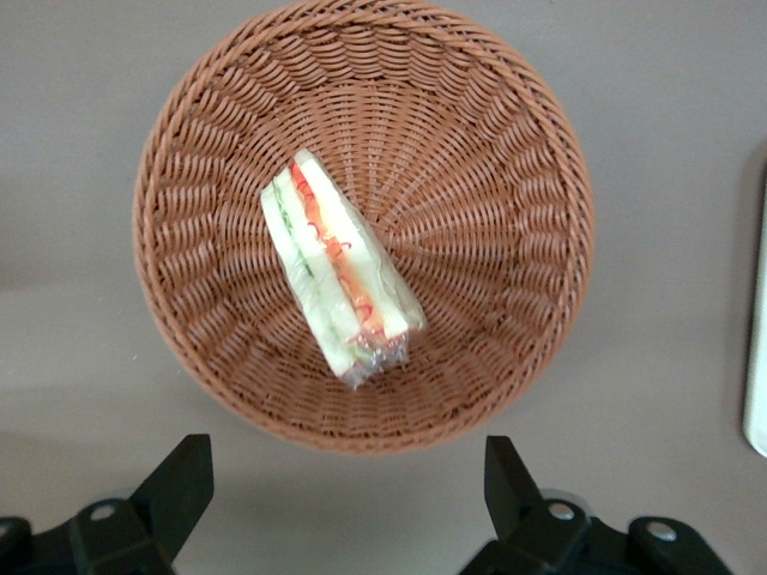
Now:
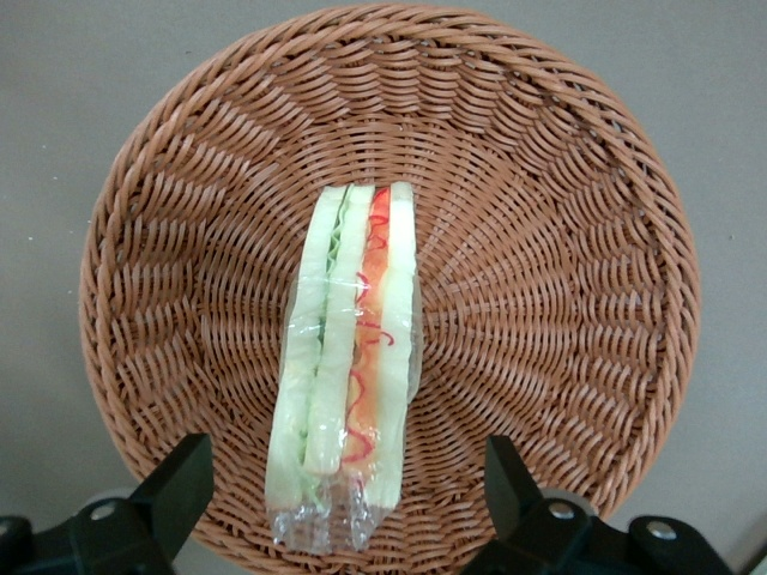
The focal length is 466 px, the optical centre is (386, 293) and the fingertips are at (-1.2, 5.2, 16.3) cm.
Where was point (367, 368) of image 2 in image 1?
[344, 269]
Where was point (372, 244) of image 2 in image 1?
[306, 201]
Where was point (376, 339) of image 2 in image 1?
[340, 250]
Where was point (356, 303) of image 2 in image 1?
[318, 241]
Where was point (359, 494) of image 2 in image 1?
[383, 337]
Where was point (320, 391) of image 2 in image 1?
[326, 298]
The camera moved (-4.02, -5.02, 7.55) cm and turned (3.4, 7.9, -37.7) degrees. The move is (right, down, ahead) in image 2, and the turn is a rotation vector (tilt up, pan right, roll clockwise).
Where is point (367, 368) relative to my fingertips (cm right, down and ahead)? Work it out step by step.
Same point in image 1: (344, 269)
Lens distortion: small
Corrected for the turn = (344, 269) rotated by (-3.4, -7.9, 37.7) degrees = (298, 253)
Shift in y = 253 - 368 = -115 px
Pixels from centre = 253 - 293 = -40 px
Depth = (focal length · move down - pixels from centre · move ahead) / shift = (466 · (-5.02) - (-40) · 7.55) / (-115) = (-2339.32 - (-302)) / (-115) = -2037.32 / (-115) = 17.7 cm
Right of the camera = (x - centre x) · depth / focal length = (367 - 386) · 17.7 / 466 = -0.7 cm
Down from the camera = (y - centre y) · depth / focal length = (368 - 293) · 17.7 / 466 = 2.8 cm
From the fingertips = (right, down, depth) - fingertips = (-0.7, 2.8, 17.7) - (-1.2, 5.2, 16.3) = (0.5, -2.4, 1.4) cm
If I closed now, would that point be between the fingertips? no
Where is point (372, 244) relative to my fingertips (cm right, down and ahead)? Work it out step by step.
Same point in image 1: (306, 201)
Lens distortion: small
Corrected for the turn = (306, 201) rotated by (-3.4, -7.9, 37.7) degrees = (310, 175)
Shift in y = 175 - 244 = -69 px
Pixels from centre = 175 - 293 = -118 px
Depth = (focal length · move down - pixels from centre · move ahead) / shift = (466 · (-5.02) - (-118) · 7.55) / (-69) = (-2339.32 - (-890.9)) / (-69) = -1448.42 / (-69) = 21.0 cm
Right of the camera = (x - centre x) · depth / focal length = (372 - 386) · 21.0 / 466 = -0.6 cm
Down from the camera = (y - centre y) · depth / focal length = (244 - 293) · 21.0 / 466 = -2.2 cm
From the fingertips = (right, down, depth) - fingertips = (-0.6, -2.2, 21.0) - (-1.2, 5.2, 16.3) = (0.6, -7.4, 4.7) cm
If I closed now, would that point be between the fingertips? no
